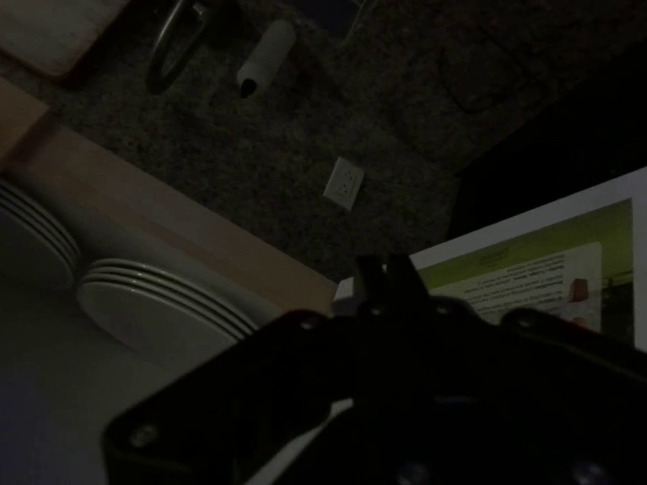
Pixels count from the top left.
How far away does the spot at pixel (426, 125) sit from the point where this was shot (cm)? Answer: 112 cm
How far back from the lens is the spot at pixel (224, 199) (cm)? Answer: 90 cm
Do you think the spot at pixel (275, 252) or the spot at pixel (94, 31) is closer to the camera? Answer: The spot at pixel (275, 252)
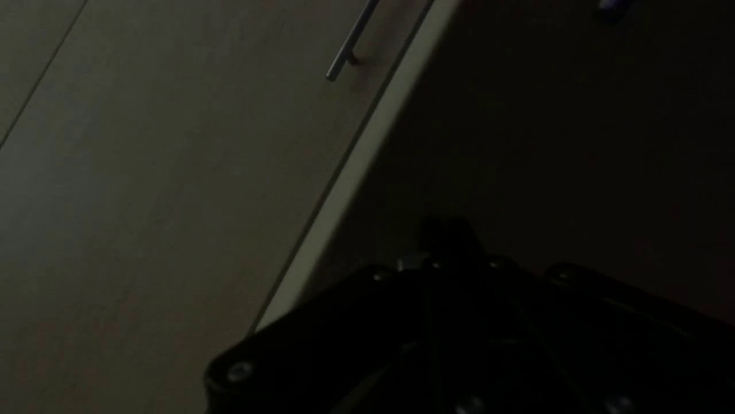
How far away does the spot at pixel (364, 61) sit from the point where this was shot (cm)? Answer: 45 cm
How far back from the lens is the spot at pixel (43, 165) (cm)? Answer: 51 cm
